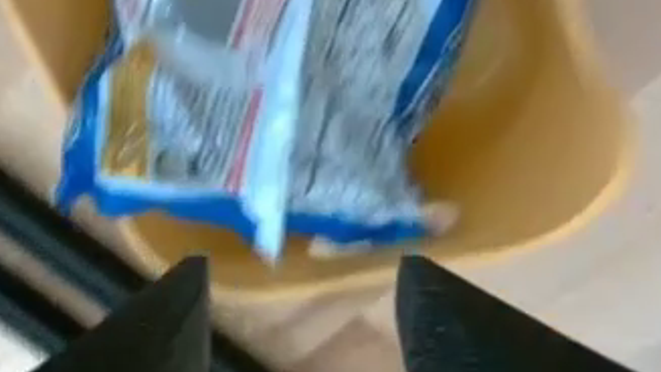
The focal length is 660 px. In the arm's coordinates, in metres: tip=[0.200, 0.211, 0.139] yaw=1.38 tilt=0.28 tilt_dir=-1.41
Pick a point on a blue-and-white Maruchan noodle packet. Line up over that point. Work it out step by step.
Blue-and-white Maruchan noodle packet: pixel (286, 21)
Going straight down, the gripper lands at: (350, 129)
Error right in the picture ~ -0.019 m
Error up in the picture ~ 0.026 m
Picture right, in the arm's axes = (cos(yaw), sin(yaw)) = (cos(1.38), sin(1.38)) = (0.190, 0.982)
Picture up, in the arm's axes = (-sin(yaw), cos(yaw)) = (-0.982, 0.190)
Move = error right * picture right + error up * picture up = -0.019 * (0.190, 0.982) + 0.026 * (-0.982, 0.190) = (-0.029, -0.014) m
Goal = tip + move = (0.200, 0.211) + (-0.029, -0.014) = (0.171, 0.197) m
Distance to move = sqrt((-0.029)**2 + (-0.014)**2) = 0.032 m
Lined up already (within 0.02 m)? 0.032 >= 0.02, so no
